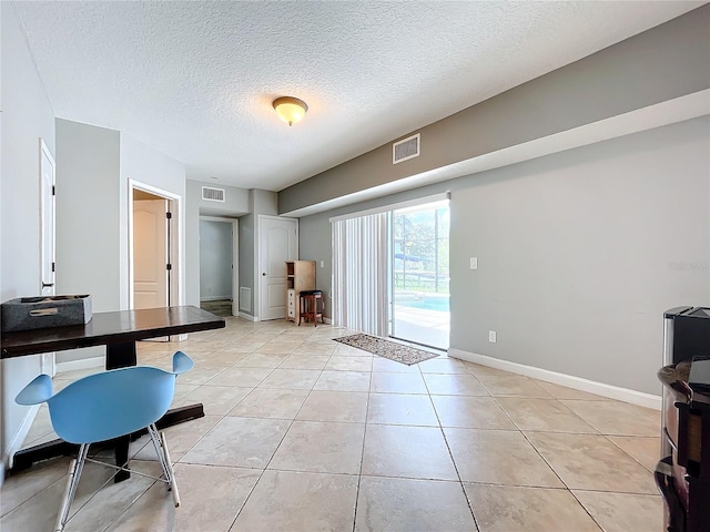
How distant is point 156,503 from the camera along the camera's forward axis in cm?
147

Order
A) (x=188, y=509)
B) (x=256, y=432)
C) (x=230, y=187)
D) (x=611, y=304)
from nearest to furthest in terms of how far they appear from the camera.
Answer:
(x=188, y=509) < (x=256, y=432) < (x=611, y=304) < (x=230, y=187)

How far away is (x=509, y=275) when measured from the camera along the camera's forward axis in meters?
3.18

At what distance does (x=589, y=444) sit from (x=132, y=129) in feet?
16.4

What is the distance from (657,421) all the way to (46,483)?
384 centimetres

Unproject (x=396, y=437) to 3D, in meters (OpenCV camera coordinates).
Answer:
(0.28, 1.16, 2.04)

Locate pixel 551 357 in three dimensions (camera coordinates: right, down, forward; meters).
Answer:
(1.89, 0.88, 2.90)

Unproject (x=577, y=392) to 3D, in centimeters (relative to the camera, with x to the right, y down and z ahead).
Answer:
(196, 112, 266)

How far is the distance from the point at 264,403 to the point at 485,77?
10.4 feet

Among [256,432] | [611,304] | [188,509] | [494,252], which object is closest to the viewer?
[188,509]

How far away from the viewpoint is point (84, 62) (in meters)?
2.21

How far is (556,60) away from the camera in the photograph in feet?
7.20

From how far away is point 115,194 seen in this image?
3.42m

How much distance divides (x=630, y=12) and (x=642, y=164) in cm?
111

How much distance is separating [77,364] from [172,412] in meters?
2.00

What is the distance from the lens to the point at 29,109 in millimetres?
2096

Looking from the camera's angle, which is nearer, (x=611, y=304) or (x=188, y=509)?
(x=188, y=509)

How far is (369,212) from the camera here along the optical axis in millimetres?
4770

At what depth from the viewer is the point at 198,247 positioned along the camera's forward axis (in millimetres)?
5277

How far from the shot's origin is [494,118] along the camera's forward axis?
2.69m

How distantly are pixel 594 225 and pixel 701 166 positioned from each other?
71cm

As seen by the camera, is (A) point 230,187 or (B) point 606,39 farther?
(A) point 230,187

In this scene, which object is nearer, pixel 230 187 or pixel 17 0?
pixel 17 0
